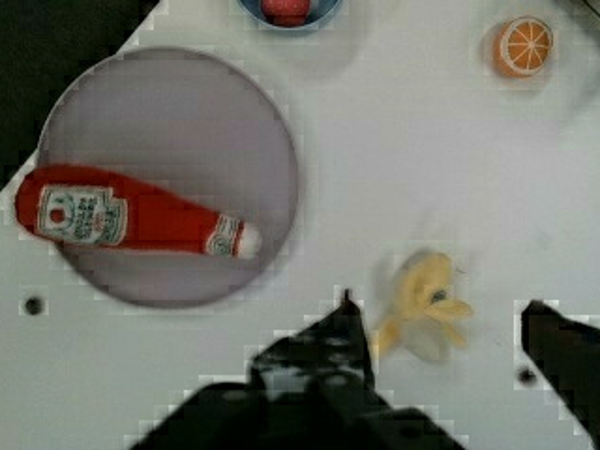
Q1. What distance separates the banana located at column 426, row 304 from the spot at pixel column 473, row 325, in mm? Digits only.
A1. 51

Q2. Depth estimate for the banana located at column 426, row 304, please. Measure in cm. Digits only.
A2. 56.8

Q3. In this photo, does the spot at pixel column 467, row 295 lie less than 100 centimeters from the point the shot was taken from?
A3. yes

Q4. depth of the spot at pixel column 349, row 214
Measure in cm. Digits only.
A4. 57.4

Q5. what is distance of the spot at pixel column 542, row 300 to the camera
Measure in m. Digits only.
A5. 0.561

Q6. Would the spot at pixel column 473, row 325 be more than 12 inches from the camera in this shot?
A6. yes

